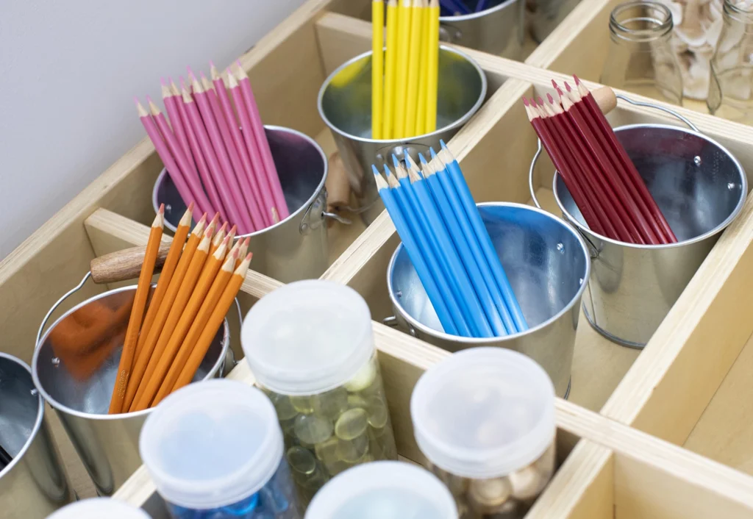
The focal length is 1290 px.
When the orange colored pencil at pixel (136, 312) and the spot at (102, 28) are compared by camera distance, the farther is the spot at (102, 28).
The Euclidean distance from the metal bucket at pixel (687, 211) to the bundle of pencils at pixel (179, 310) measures 37.3cm.
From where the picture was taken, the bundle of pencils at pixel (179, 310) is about 80.5cm away.
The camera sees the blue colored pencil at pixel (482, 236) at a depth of 83.2cm.
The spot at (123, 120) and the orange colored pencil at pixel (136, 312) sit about 23.6cm from each other.
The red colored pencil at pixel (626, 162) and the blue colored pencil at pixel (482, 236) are 11.8cm apart.
